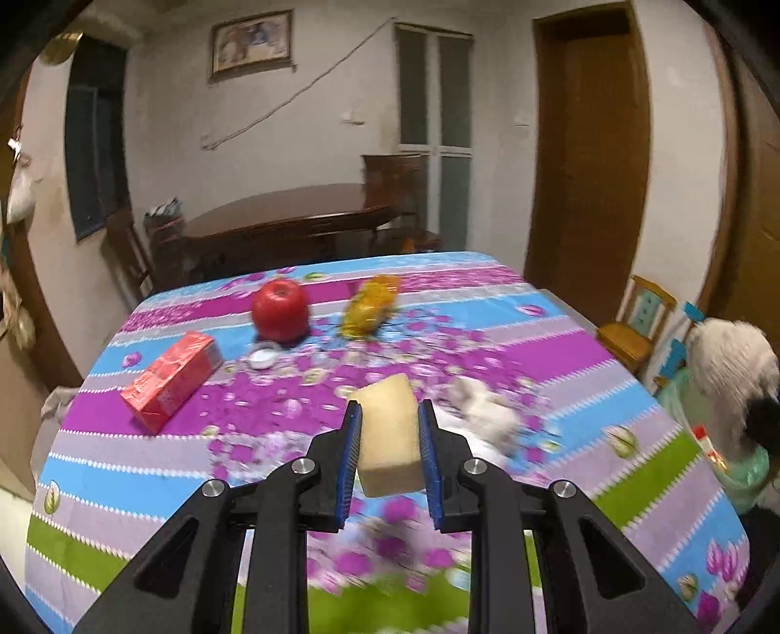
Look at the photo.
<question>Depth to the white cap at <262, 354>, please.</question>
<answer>Maybe 32.9 cm.</answer>
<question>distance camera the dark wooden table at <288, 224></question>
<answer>Estimated at 93.1 cm.</answer>
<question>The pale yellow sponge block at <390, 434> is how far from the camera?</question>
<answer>About 10.7 cm from the camera.</answer>
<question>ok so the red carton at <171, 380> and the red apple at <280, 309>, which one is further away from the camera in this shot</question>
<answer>The red apple is deeper.</answer>
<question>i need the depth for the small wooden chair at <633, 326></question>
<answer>Looks like 110.3 cm.</answer>
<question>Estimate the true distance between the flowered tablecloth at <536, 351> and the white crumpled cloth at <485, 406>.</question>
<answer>My estimate is 15.6 cm.</answer>
